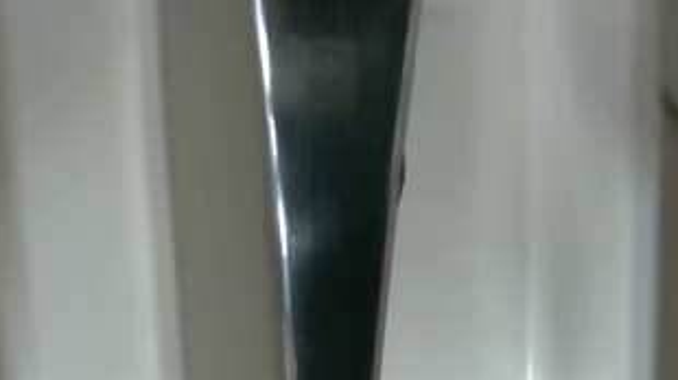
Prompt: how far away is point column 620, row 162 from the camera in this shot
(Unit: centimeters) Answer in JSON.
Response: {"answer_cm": 15.4}

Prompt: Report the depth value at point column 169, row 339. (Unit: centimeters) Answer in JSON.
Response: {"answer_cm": 21.0}

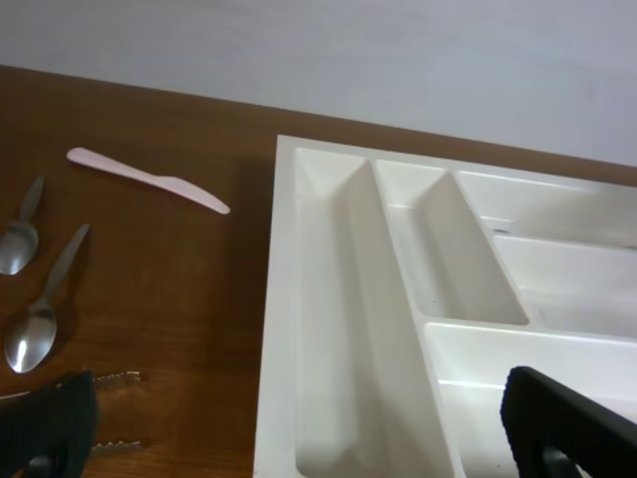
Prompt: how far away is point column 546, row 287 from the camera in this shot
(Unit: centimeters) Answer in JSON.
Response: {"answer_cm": 38.9}

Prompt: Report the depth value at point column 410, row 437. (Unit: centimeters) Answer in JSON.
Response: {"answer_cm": 23.1}

